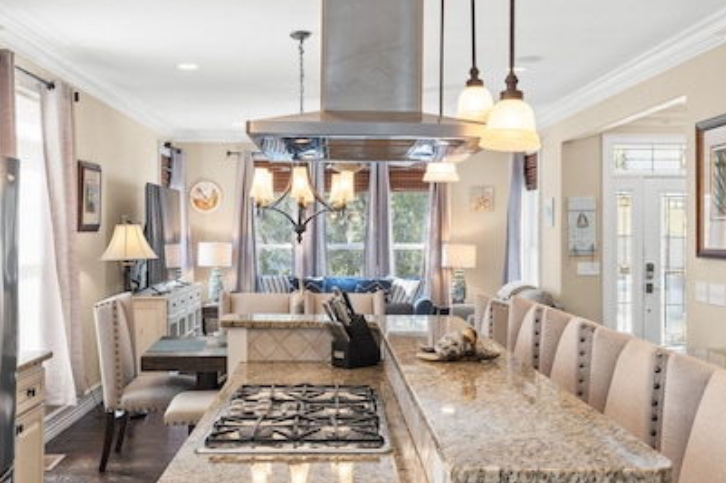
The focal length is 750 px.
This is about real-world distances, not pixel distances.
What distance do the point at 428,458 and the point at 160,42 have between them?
3.94 m

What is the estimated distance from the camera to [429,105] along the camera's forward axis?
689 centimetres

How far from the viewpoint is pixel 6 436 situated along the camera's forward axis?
2542mm

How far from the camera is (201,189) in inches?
360

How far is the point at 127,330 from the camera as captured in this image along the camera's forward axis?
4.45 metres

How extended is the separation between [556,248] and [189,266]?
4.29 m

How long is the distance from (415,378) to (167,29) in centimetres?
331

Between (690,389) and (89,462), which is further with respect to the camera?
(89,462)

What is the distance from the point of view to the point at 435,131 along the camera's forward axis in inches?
89.9

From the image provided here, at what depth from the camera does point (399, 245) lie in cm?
924

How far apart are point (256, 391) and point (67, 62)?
3614 mm

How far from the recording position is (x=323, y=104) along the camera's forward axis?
241 cm

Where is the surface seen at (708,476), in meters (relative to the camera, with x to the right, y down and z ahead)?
(0.75, 0.51, 1.65)

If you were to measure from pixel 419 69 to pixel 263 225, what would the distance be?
6.95 meters

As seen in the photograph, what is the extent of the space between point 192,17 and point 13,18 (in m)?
1.02

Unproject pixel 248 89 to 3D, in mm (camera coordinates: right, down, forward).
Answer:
(-989, -1316, 6521)

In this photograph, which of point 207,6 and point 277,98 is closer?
point 207,6

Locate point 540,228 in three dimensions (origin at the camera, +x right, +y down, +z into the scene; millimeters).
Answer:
(1834, -130, 7842)

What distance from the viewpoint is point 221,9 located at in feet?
13.7

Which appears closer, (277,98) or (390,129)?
(390,129)

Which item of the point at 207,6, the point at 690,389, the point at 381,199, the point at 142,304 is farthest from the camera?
the point at 381,199

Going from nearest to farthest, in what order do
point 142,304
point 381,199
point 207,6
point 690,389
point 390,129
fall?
point 690,389 → point 390,129 → point 207,6 → point 142,304 → point 381,199

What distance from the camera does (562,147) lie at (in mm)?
7275
